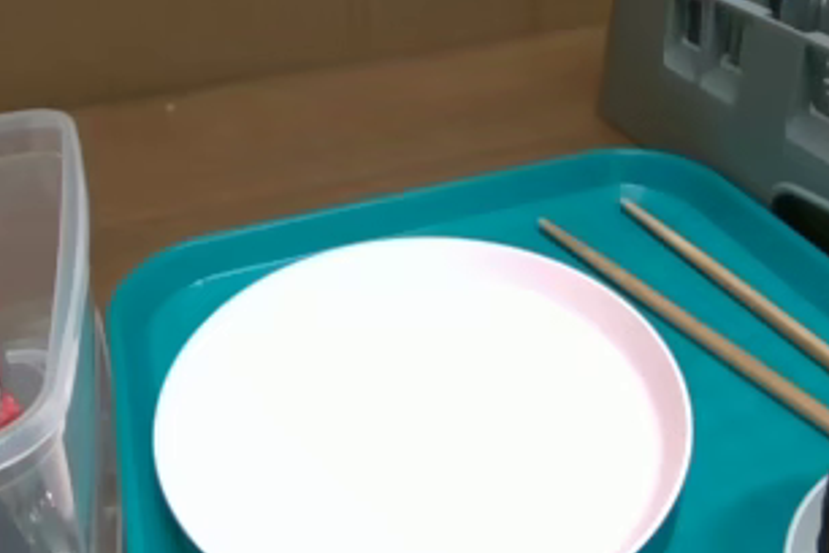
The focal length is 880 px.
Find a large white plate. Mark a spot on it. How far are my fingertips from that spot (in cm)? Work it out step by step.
Where the fingertips would meet: at (397, 485), depth ≈ 9.5 cm
Large white plate: at (423, 413), depth ≈ 32.4 cm
Ahead = object depth - fingertip depth = 32.4 - 9.5 = 22.9 cm
Right of the fingertips ≈ 0.8 cm
Down from the fingertips ≈ 5.4 cm
Distance = √(ahead² + right² + down²) = √(22.9² + 0.8² + 5.4²) = 23.5 cm
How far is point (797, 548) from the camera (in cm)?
23.4
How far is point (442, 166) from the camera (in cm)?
49.9
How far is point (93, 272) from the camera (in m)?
0.422
